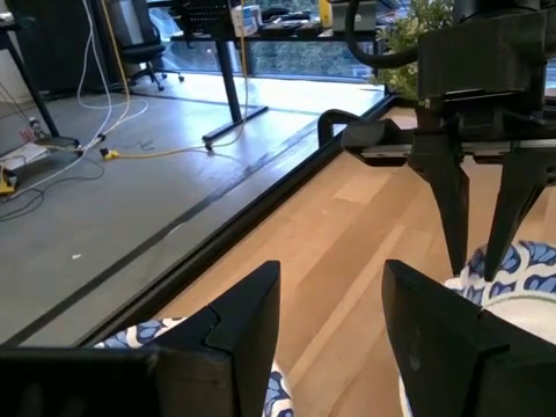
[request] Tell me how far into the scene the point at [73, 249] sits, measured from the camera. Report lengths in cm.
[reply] 200.0 cm
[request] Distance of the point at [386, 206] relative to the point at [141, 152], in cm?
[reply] 281.2 cm
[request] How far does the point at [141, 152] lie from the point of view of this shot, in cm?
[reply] 296.8 cm
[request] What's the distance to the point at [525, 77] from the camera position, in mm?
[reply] 173 mm
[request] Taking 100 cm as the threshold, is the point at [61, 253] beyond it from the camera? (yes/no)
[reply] Yes
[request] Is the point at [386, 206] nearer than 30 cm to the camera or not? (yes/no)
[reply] No
